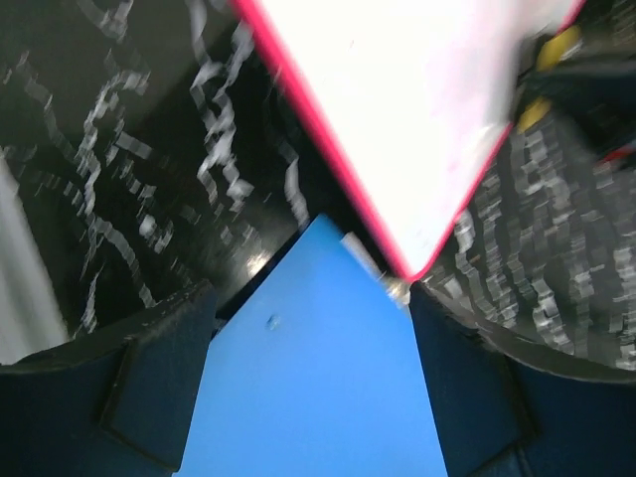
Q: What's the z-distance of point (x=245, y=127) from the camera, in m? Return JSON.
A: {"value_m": 0.242}
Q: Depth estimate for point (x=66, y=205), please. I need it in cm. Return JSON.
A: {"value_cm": 19.8}
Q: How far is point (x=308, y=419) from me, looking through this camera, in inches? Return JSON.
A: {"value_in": 9.5}
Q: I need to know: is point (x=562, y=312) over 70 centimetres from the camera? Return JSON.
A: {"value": false}
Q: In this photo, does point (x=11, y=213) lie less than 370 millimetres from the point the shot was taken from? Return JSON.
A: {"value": true}
